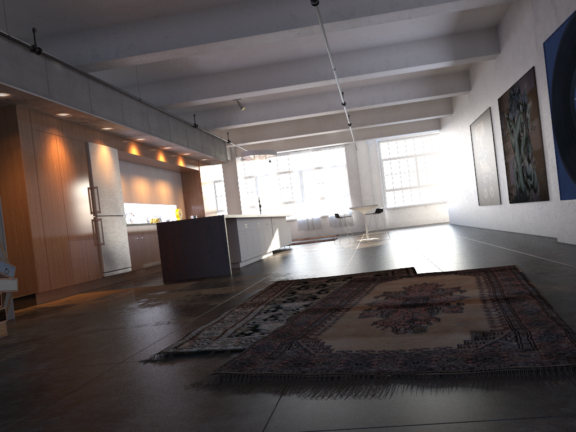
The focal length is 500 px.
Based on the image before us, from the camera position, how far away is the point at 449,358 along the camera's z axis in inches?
85.6

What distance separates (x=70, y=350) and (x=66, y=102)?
478 cm

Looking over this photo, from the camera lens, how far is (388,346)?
249cm

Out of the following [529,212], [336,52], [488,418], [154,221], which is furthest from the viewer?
[154,221]

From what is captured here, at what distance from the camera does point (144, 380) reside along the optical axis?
2.49m

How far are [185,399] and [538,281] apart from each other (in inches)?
119

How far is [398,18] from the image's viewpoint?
23.7ft

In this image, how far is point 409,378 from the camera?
81.1 inches

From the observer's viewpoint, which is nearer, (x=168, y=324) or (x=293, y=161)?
(x=168, y=324)

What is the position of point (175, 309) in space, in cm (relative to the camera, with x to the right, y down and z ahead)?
(-129, 80, 480)

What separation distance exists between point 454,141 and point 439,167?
5679 millimetres

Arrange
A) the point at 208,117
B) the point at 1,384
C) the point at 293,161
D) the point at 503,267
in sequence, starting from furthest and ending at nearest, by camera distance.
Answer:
1. the point at 293,161
2. the point at 208,117
3. the point at 503,267
4. the point at 1,384

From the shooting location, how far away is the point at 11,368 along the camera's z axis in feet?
10.2

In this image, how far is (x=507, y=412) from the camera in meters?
1.62

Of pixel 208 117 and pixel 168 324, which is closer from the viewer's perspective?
pixel 168 324

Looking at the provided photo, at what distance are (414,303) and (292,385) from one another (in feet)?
5.19

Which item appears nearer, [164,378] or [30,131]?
[164,378]

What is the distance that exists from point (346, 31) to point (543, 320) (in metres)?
7.39

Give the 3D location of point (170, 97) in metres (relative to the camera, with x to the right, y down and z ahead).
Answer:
(-2.91, -2.71, 10.41)

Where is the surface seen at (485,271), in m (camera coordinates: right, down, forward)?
(1.69, 0.43, 4.77)

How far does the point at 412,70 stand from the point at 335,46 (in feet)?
5.46

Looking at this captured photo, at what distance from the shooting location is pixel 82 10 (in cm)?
690

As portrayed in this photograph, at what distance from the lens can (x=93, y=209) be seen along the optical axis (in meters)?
8.27
